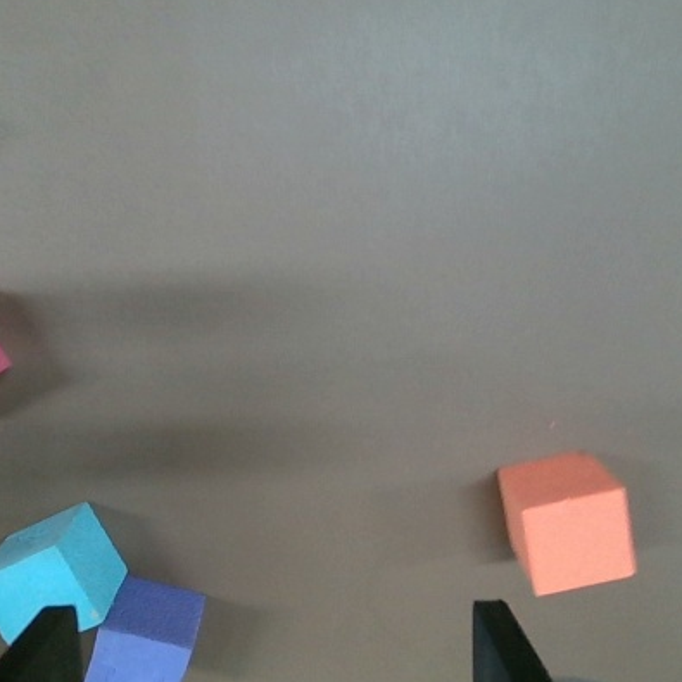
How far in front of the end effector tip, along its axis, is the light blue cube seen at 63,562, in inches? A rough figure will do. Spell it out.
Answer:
Nine inches
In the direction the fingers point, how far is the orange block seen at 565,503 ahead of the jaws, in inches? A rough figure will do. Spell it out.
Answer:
Eight inches
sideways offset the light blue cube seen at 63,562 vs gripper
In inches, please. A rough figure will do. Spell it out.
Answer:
Left six inches
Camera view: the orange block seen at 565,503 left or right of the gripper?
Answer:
Right
